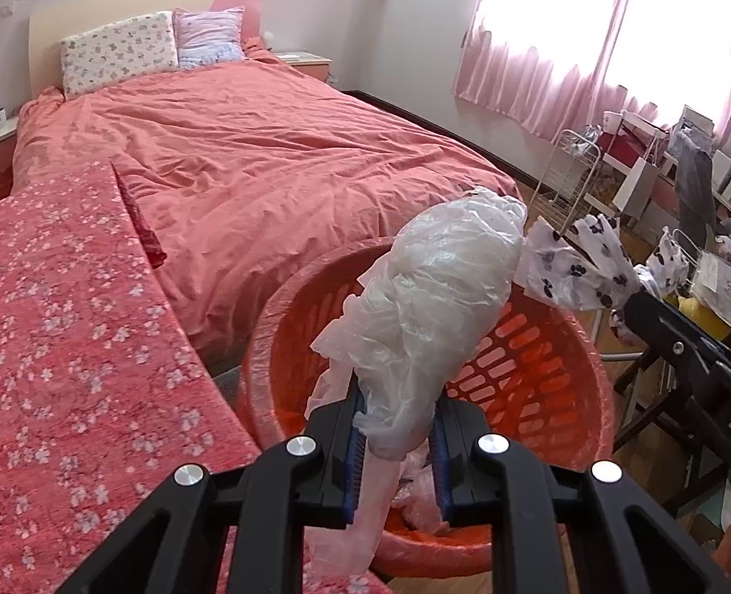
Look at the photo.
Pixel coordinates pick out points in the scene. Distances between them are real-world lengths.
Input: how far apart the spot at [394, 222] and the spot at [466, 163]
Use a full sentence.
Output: The distance of the spot at [394, 222] from the spot at [466, 163] is about 0.49 m.
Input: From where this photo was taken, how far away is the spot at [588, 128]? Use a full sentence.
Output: The spot at [588, 128] is at a depth of 1.56 m.
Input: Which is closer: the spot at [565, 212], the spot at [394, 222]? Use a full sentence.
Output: From the camera's viewpoint, the closer of the spot at [565, 212] and the spot at [394, 222] is the spot at [394, 222].
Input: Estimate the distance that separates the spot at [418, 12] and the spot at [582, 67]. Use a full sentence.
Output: The Euclidean distance from the spot at [418, 12] to the spot at [582, 67] measures 1.37 m.
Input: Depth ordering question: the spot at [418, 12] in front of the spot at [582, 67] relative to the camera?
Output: Nope
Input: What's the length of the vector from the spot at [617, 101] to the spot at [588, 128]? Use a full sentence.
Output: Taking depth into account, the spot at [617, 101] and the spot at [588, 128] are 0.35 m apart.
